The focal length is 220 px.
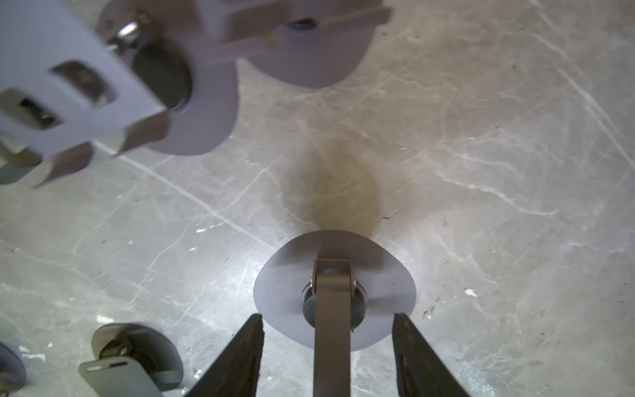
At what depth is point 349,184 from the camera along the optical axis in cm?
15.2

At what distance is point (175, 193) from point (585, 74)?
26.4 centimetres

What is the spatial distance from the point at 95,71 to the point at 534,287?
0.27 metres

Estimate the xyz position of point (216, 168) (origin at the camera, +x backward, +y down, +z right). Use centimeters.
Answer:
(-15.4, -2.0, -7.4)

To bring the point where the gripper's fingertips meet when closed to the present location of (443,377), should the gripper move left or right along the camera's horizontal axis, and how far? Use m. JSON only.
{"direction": "right", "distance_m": 0.033}

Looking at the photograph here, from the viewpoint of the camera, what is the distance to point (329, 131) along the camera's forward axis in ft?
0.47

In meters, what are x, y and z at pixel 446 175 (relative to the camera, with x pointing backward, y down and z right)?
(-0.146, -0.015, 0.080)

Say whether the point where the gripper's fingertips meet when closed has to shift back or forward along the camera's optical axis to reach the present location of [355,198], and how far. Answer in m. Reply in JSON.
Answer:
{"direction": "forward", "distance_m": 0.059}

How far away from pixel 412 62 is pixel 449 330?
190 mm

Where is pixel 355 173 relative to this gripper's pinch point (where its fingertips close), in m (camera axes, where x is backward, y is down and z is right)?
(-0.054, -0.067, 0.020)

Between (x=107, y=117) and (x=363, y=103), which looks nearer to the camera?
(x=107, y=117)

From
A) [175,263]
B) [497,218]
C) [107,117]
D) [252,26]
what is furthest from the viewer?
[175,263]

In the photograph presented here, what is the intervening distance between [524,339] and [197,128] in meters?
0.29

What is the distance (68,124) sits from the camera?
0.09 metres

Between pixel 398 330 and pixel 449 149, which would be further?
pixel 449 149

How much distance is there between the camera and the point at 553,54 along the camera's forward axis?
12.3 cm

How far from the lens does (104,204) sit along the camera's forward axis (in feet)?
0.55

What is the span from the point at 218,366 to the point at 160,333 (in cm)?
19.0

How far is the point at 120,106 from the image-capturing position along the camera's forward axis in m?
0.08

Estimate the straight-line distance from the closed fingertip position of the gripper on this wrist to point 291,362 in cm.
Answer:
14.5

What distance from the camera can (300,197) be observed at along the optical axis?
15.7 centimetres

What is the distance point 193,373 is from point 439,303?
0.766ft

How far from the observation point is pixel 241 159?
15.1 centimetres

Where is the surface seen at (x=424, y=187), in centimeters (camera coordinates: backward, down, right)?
(-14.9, -0.8, 6.6)

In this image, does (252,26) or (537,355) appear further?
(537,355)

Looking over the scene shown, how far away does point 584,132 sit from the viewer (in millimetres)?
134

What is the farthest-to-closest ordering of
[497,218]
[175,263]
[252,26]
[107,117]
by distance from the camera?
[175,263], [497,218], [252,26], [107,117]
